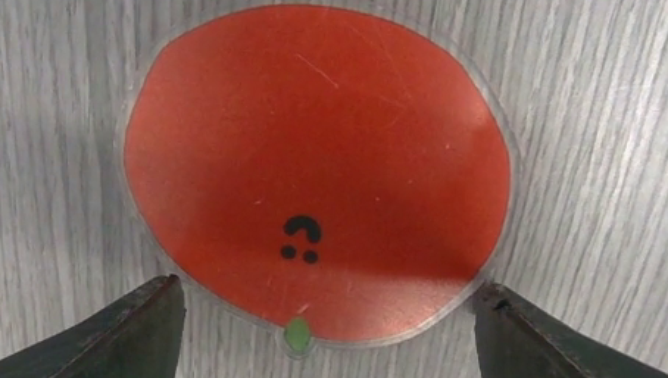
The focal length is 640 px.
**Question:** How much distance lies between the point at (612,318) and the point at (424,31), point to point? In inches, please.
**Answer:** 3 in

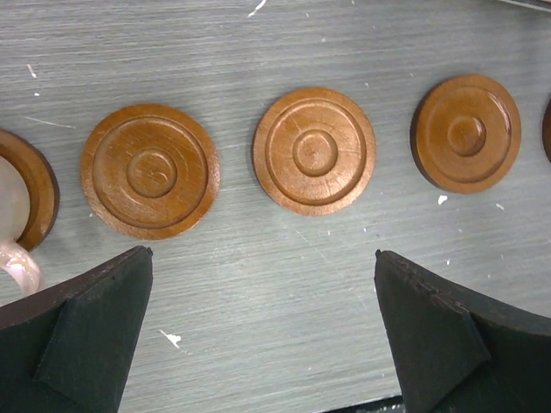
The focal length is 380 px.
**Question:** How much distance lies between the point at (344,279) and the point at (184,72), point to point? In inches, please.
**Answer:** 9 in

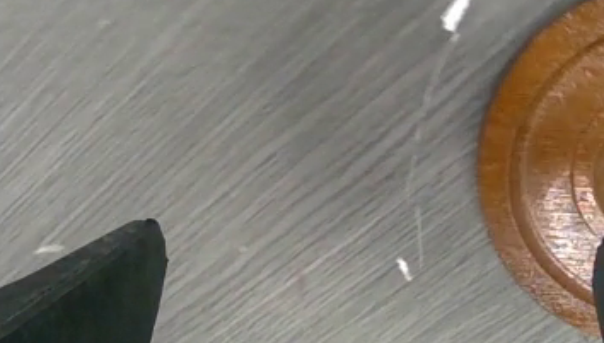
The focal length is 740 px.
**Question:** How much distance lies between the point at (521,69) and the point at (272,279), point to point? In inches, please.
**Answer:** 4 in

